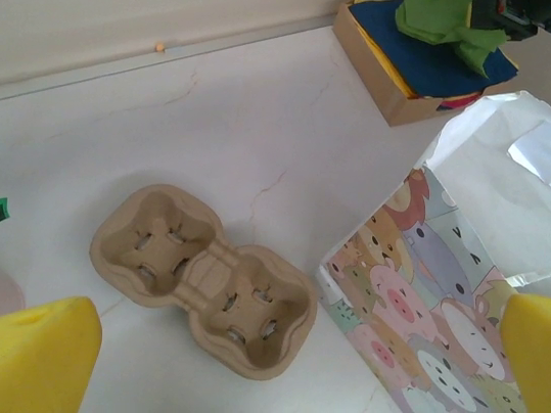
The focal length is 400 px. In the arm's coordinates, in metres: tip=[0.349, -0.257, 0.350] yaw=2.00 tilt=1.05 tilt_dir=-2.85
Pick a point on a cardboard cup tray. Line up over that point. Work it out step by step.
Cardboard cup tray: at (205, 280)
Going straight down, the gripper lands at: (213, 401)
Gap right in the image ≈ -0.019 m
Gap up in the image ≈ 0.092 m
Image right, in the arm's axes = (cos(yaw), sin(yaw)) = (cos(2.00), sin(2.00)) = (-0.416, 0.909)
Image up, in the arm's axes = (-sin(yaw), cos(yaw)) = (-0.909, -0.416)
Move = gap right * image right + gap up * image up = -0.019 * (-0.416, 0.909) + 0.092 * (-0.909, -0.416) = (-0.076, -0.056) m
Goal = tip + move = (0.349, -0.257) + (-0.076, -0.056) = (0.273, -0.313) m
Distance to move = sqrt((-0.076)^2 + (-0.056)^2) = 0.094 m
Lined up before the move (within 0.02 m)? 0.094 >= 0.02, so no
